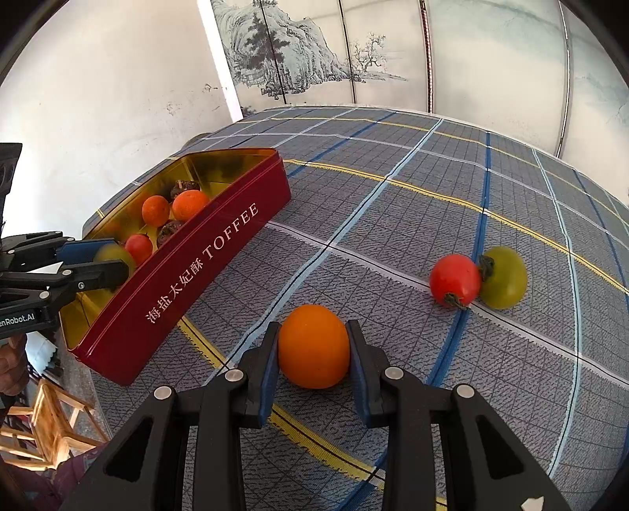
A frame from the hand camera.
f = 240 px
Operator: In this image, is the tabletop @ (393, 220) over 0.4 meters away from the camera?
(1) No
(2) Yes
Robot: 1
Operator: Distance of the tabletop @ (393, 220) relative to the orange fruit @ (313, 346)?
(1) 0.03 meters
(2) 0.13 meters
(3) 0.07 meters
(4) 0.02 meters
Robot: 2
Operator: please estimate depth for the spot at pixel (346, 154)
(1) 0.13 meters
(2) 0.28 meters
(3) 0.09 meters
(4) 0.19 meters
Robot: 2
Operator: In terms of depth, which comes first from the camera: the orange fruit @ (313, 346) or the spot at pixel (250, 114)?
(1) the orange fruit @ (313, 346)
(2) the spot at pixel (250, 114)
Robot: 1
